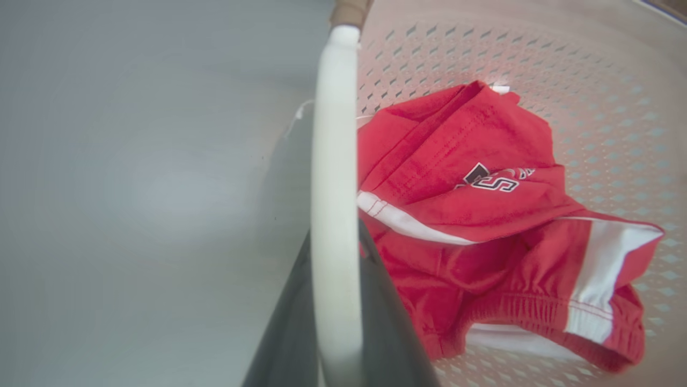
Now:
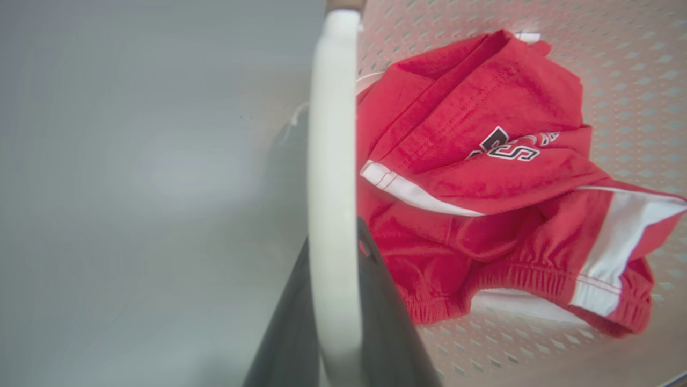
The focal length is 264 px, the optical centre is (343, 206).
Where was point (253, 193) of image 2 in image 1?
[246, 244]
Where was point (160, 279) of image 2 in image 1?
[130, 341]
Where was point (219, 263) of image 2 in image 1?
[200, 324]
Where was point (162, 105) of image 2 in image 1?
[150, 144]
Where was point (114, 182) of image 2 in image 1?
[86, 228]
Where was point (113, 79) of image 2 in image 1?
[97, 113]
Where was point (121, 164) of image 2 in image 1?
[97, 207]
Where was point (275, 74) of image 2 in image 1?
[279, 116]
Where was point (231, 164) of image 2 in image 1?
[223, 211]
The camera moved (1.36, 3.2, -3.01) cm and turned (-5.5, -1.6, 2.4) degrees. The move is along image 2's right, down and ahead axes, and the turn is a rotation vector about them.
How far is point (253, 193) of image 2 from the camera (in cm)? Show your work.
Same point in image 1: (246, 244)
Lens distortion: small
With the camera's turn undone = (246, 244) rotated by (5.5, 1.6, -2.4) degrees = (256, 222)
Disparity in y = 222 - 193 = 29 px
Pixels from centre = 222 - 206 = 16 px
Depth = (focal length * move down - pixels from centre * move ahead) / disparity = (264 * 3.2 - 16 * (-3.01)) / 29 = (844.8 - (-48.16)) / 29 = 892.96 / 29 = 30.8 cm
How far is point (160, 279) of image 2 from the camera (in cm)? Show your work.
Same point in image 1: (130, 341)
Lens distortion: too large to triangulate
Depth by eye ~ 29.2 cm
